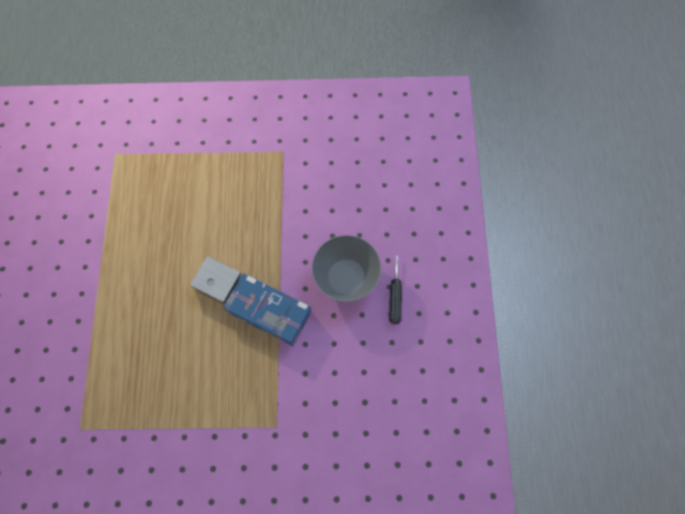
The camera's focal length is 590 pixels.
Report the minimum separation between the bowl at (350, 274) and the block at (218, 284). 11.7 cm
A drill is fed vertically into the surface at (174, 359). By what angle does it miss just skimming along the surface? 90 deg
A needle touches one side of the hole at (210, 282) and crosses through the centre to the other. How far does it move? 1.3 cm
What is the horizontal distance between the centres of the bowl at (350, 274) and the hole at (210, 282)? 21.7 cm
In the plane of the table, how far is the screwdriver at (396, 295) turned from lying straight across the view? 87 deg
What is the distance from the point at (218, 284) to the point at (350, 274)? 21.3 cm
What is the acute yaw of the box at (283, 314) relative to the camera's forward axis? 61 deg
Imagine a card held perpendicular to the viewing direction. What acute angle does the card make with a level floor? 19 deg
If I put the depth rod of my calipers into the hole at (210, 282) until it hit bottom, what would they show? 0.7 cm
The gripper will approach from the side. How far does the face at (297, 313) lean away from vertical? 90 deg
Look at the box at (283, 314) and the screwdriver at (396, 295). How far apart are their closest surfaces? 12.4 cm
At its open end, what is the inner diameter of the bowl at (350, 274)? 10.6 cm
